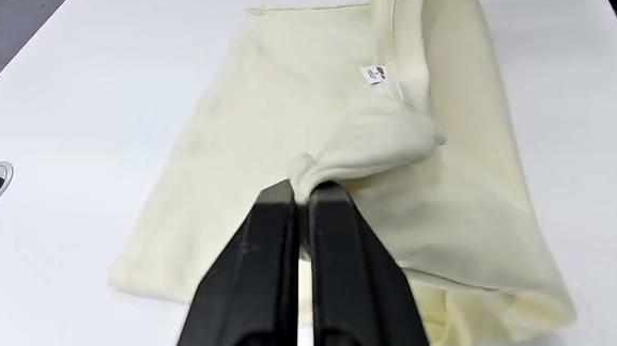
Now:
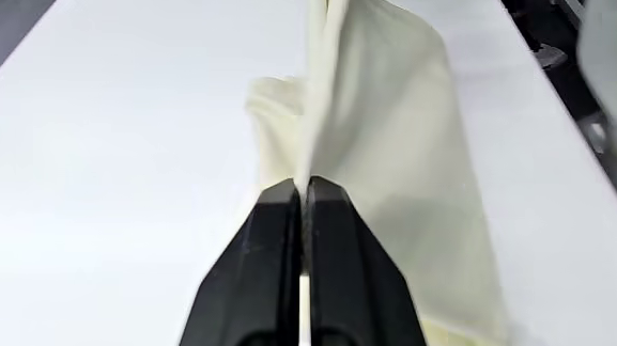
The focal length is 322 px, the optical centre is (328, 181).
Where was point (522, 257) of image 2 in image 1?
[585, 234]
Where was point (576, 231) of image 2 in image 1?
out of view
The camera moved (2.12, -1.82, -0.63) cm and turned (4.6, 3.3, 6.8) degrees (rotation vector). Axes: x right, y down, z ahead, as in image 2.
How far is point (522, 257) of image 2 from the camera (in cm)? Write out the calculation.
Same point in image 1: (585, 234)
Lens distortion: small
With the camera's turn undone = (585, 234) rotated by (-4.6, -3.3, -6.8) degrees = (565, 229)
Parallax in x = 565 - 522 = 43 px
Pixels from centre = 565 - 328 = 237 px
Depth = (focal length * move right - pixels from centre * move ahead) / parallax = (322 * 2.12 - 237 * (-0.63)) / 43 = (682.64 - (-149.31)) / 43 = 831.95 / 43 = 19.3 cm
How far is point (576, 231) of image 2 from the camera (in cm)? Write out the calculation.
Same point in image 1: out of view, so can't triangulate
Depth by eye: about 19.6 cm
